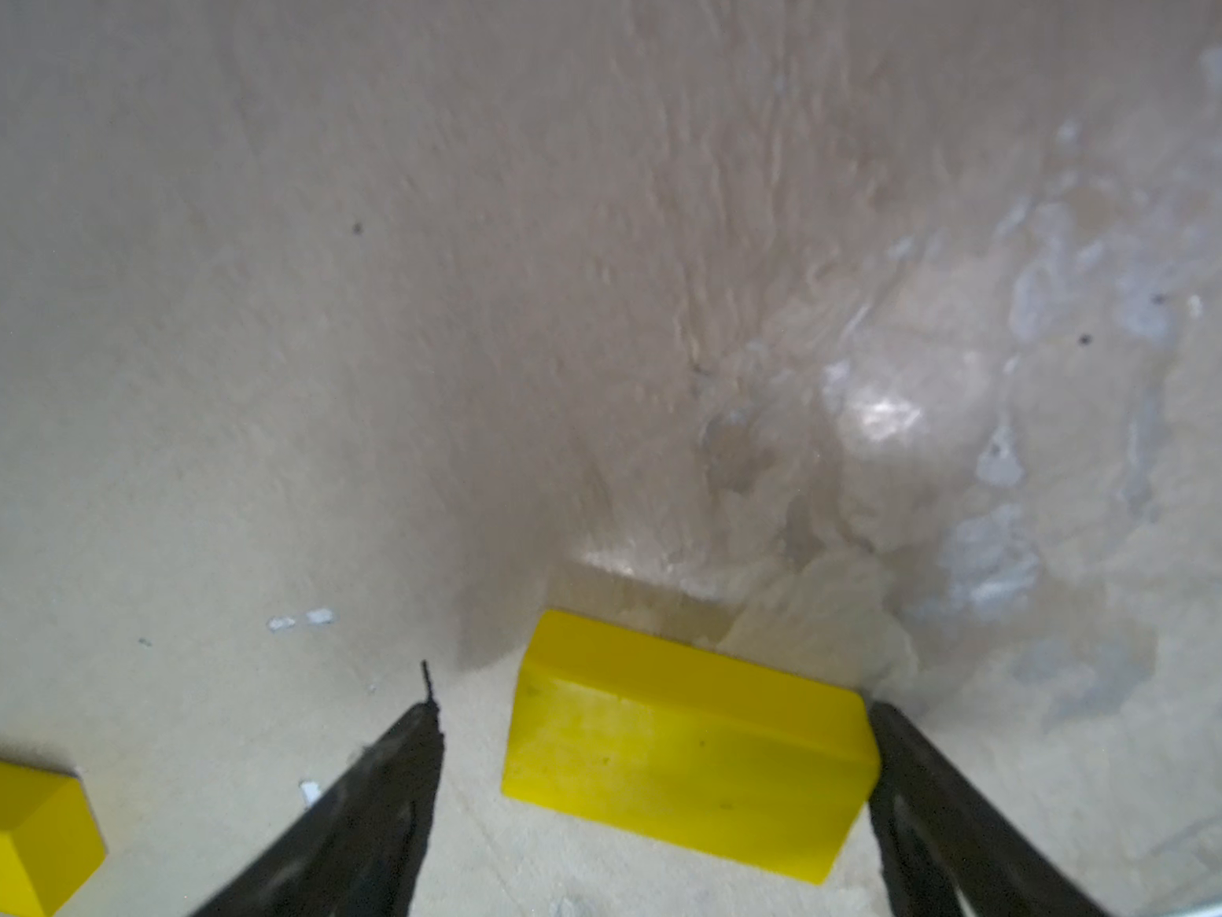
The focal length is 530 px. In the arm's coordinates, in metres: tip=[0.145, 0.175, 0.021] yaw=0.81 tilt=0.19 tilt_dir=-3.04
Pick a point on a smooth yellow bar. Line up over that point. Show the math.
Smooth yellow bar: at (716, 754)
Spot straight below the gripper: (646, 742)
Error right in the image ≈ 0.012 m
Error up in the image ≈ 0.002 m
Image right, in the arm's axes = (cos(yaw), sin(yaw)) = (cos(0.81), sin(0.81)) = (0.689, 0.724)
Image up, in the arm's axes = (-sin(yaw), cos(yaw)) = (-0.724, 0.689)
Move = error right · image right + error up · image up = 0.012 · (0.689, 0.724) + 0.002 · (-0.724, 0.689) = (0.007, 0.010) m
Target = tip + move = (0.145, 0.175) + (0.007, 0.010) = (0.152, 0.185) m
Length of the move = √(0.007² + 0.010²) = 0.012 m
Already lined up (within 0.02 m)? 0.012 < 0.02, so yes
